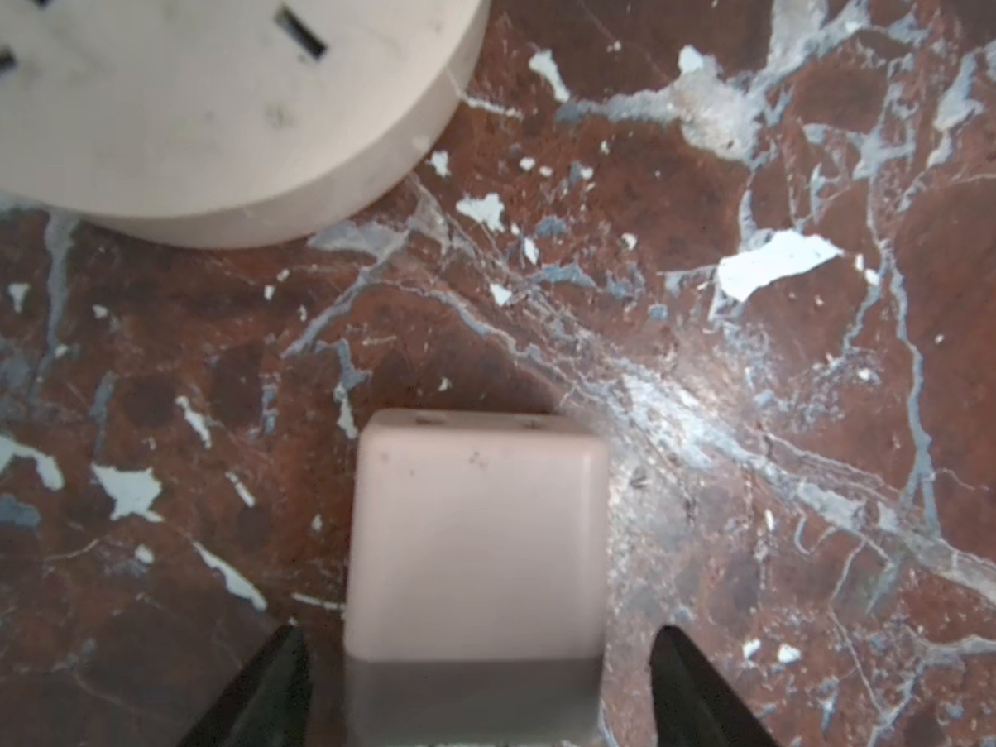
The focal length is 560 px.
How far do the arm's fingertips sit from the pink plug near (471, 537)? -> From the fingertips, the distance to the pink plug near (471, 537) comes to 2.5 cm.
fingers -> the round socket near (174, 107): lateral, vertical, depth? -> For the tool tip to get to the round socket near (174, 107), move it 4.0 cm left, 8.1 cm up and 1.9 cm forward.
